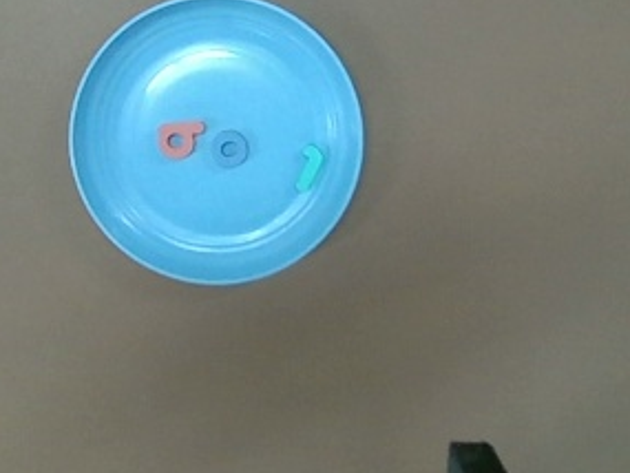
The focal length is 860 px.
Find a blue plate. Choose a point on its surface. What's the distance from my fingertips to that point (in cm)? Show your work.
Where the fingertips would meet: pixel (198, 461), depth ≈ 16.4 cm
Blue plate: pixel (217, 118), depth ≈ 59.1 cm
Ahead = object depth - fingertip depth = 59.1 - 16.4 = 42.7 cm
Right of the fingertips ≈ -1.3 cm
Down from the fingertips ≈ -7.6 cm
Distance = sqrt(ahead^2 + right^2 + down^2) = sqrt(42.7^2 + (-1.3)^2 + (-7.6)^2) = 43.4 cm
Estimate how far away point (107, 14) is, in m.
0.586
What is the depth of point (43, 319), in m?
0.612
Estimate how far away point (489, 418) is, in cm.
62.6
